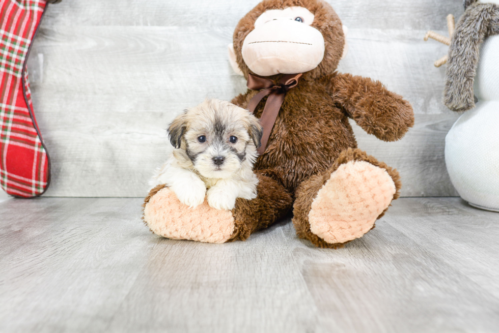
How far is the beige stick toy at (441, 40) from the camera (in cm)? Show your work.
Endpoints: (449, 13), (437, 67)
Physical size ≈ 8.8 cm
Size in pixels = sqrt((449 - 437)^2 + (67 - 13)^2) = 55 px
Focal length ≈ 420 px
Depth = focal length * physical size / size in pixels = 420 * 8.8 / 55 = 67.2 cm
